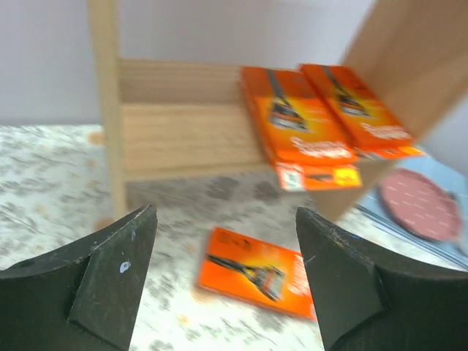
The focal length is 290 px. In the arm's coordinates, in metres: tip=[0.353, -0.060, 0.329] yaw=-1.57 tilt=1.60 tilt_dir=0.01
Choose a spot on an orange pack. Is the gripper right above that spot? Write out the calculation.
Orange pack: pixel (249, 270)
Where the gripper would land: (165, 341)
Error right in the image ≈ 0.111 m
Error up in the image ≈ 0.100 m
Image right, in the arm's axes = (cos(yaw), sin(yaw)) = (cos(-1.57), sin(-1.57)) = (0.001, -1.000)
Image up, in the arm's axes = (-sin(yaw), cos(yaw)) = (1.000, 0.001)
Move = error right × image right + error up × image up = 0.111 × (0.001, -1.000) + 0.100 × (1.000, 0.001) = (0.100, -0.111) m
Goal = tip + move = (0.353, -0.060) + (0.100, -0.111) = (0.453, -0.171) m
Distance to move = √(0.100² + (-0.111)²) = 0.149 m
Lined up (within 0.02 m)? 0.149 ≥ 0.02, so no
